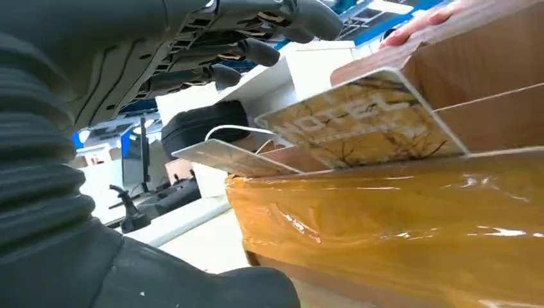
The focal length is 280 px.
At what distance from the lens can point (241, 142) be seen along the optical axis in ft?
2.497
